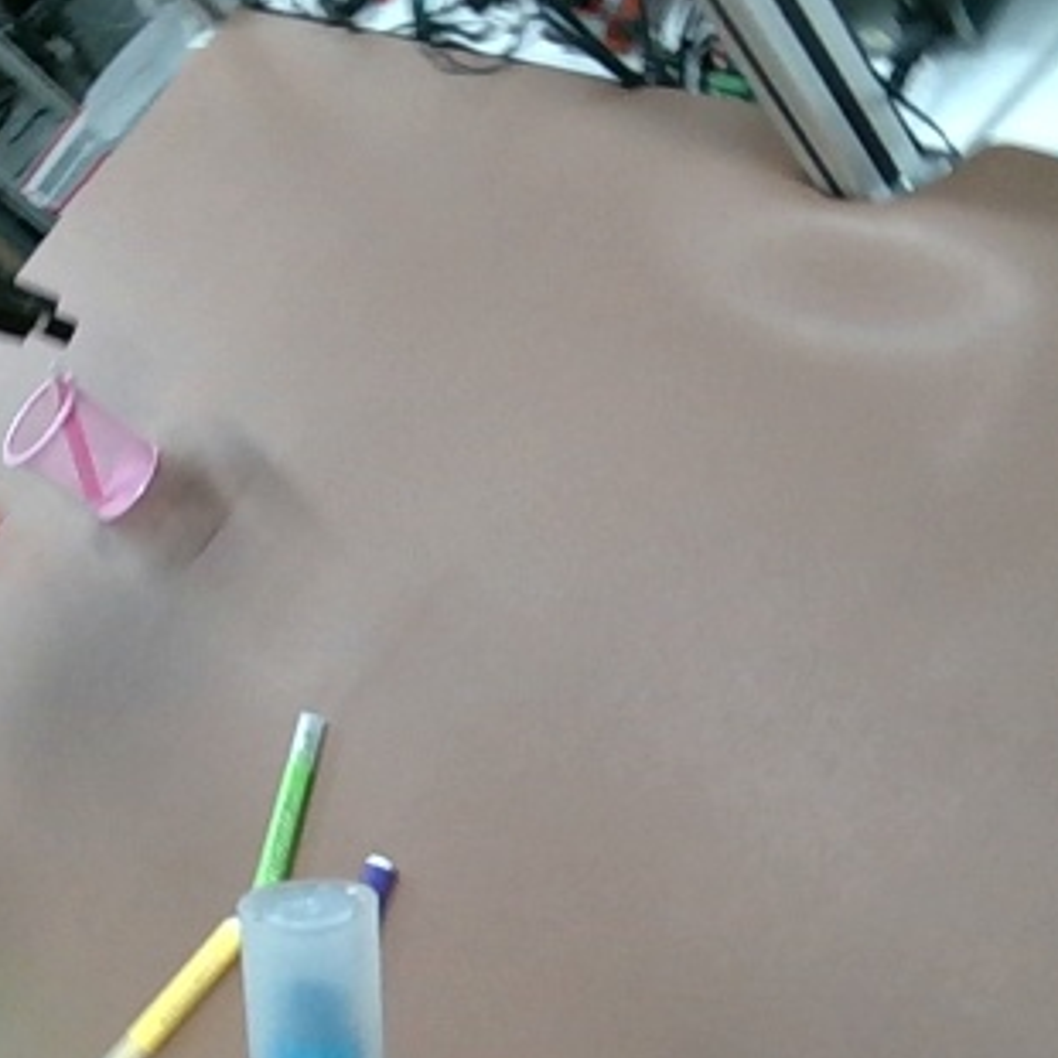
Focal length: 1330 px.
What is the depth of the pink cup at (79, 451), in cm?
115.2
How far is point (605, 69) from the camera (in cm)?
97.1
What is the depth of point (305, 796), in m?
0.795
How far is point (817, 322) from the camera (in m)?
0.703
